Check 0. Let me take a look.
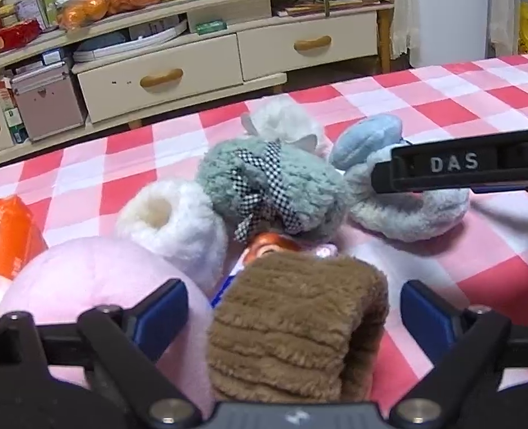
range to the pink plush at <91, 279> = 143 mm.
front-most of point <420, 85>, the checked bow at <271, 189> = The checked bow at <271, 189>.
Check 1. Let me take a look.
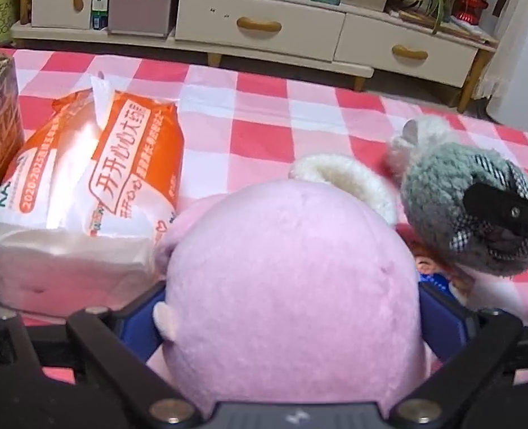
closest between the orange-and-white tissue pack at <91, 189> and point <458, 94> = The orange-and-white tissue pack at <91, 189>.
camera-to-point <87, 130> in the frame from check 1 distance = 184 mm.
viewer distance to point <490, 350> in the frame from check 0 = 75 mm.
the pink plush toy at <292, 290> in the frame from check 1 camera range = 100 mm.
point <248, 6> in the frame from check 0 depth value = 1211 mm.
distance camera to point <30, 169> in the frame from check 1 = 159 mm.
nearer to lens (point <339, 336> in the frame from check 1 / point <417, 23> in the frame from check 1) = Point <339, 336> in the frame from check 1.
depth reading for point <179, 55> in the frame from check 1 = 1292 mm.
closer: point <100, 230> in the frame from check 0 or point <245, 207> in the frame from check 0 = Point <245, 207> in the frame from check 0.
